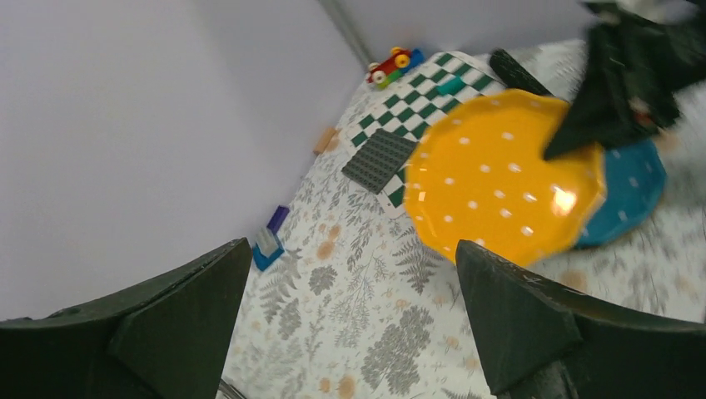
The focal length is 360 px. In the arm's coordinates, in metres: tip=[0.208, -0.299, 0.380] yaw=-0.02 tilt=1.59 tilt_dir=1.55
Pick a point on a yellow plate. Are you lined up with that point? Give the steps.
Yellow plate: pixel (499, 199)
Where the gripper would land, going straight down: below the picture
Error right in the picture ≈ 0.056 m
Error up in the picture ≈ 0.161 m
Picture right, in the arm's axes = (cos(yaw), sin(yaw)) = (cos(-0.02), sin(-0.02)) = (1.000, -0.020)
Picture up, in the arm's axes = (-sin(yaw), cos(yaw)) = (0.020, 1.000)
Move = error right × picture right + error up × picture up = 0.056 × (1.000, -0.020) + 0.161 × (0.020, 1.000) = (0.059, 0.160) m
New position = tip + move = (0.208, -0.299) + (0.059, 0.160) = (0.267, -0.139) m
Distance to move = √(0.059² + 0.160²) = 0.171 m
Lined up (within 0.02 m)? 0.171 ≥ 0.02, so no
